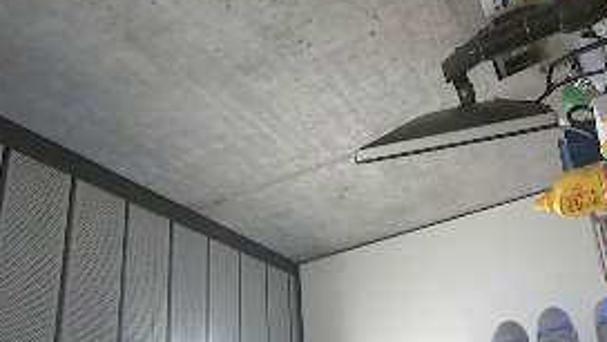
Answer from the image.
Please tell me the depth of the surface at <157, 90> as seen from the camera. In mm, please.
Roughly 1601 millimetres

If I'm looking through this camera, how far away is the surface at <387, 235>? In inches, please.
Roughly 100.0 inches

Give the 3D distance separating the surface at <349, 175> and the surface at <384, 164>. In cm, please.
Roughly 15.5 centimetres

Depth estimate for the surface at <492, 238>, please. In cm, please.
Roughly 223.0 centimetres

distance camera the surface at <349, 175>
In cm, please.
Roughly 203.0 centimetres

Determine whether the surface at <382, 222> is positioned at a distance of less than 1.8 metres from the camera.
No

